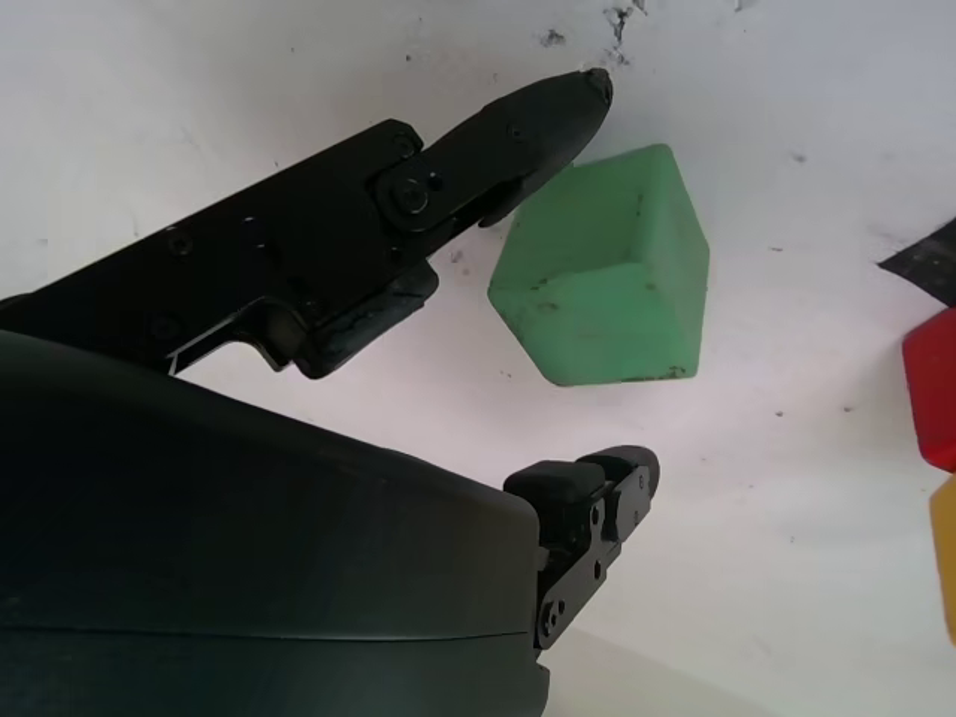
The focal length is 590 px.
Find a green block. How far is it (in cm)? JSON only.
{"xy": [599, 283], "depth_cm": 14.4}
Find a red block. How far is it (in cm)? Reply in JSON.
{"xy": [931, 344], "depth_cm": 18.2}
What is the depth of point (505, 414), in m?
0.31
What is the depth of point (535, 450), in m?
0.33
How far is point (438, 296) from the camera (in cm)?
25.2
